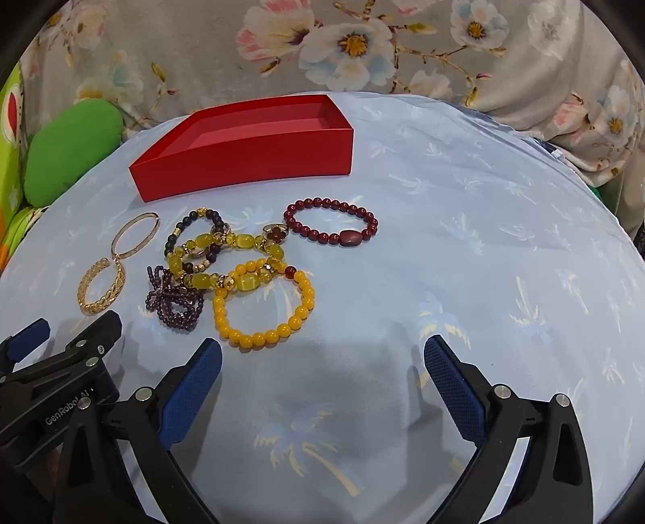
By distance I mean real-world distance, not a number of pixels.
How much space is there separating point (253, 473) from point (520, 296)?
20.2 cm

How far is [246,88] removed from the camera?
465mm

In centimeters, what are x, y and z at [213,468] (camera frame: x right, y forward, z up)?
(-5.3, 8.3, -9.4)

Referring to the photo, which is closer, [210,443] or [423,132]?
[210,443]

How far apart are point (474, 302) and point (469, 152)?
0.309 metres

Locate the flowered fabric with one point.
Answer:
(363, 44)

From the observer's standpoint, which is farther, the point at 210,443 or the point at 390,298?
the point at 390,298

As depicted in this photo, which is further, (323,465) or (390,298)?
(390,298)

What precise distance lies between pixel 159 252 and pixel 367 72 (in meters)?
0.582

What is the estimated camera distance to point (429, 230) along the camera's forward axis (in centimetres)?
18.7

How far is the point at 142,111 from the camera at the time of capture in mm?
441

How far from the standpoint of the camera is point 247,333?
0.132 metres

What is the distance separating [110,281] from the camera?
157 millimetres

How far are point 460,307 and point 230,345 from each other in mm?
140

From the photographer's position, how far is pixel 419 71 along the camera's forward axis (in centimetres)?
42.8

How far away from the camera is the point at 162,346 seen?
0.412 ft

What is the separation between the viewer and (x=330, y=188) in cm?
22.3

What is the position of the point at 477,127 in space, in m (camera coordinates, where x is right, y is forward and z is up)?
(0.329, 0.395, 0.308)
